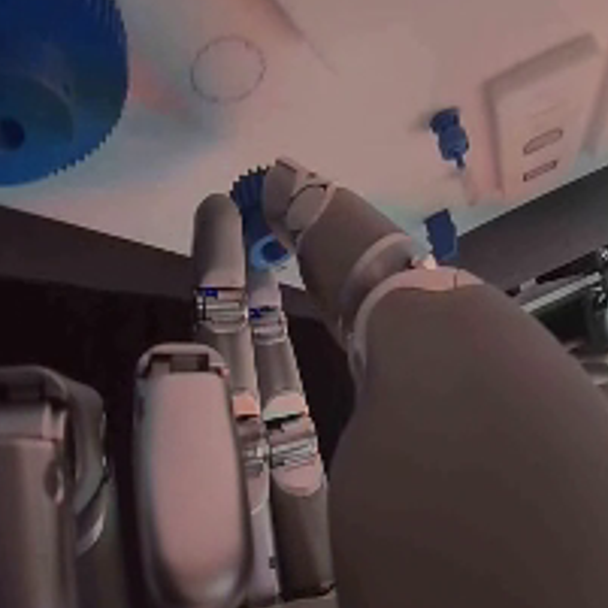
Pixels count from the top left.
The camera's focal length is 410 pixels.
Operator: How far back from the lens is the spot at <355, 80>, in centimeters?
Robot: 13.8
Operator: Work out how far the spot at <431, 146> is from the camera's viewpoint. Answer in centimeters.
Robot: 19.1
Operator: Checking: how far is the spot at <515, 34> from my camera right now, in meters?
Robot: 0.129
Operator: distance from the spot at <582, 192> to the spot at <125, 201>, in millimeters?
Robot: 349
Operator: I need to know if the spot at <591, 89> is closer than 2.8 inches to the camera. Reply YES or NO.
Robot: NO.
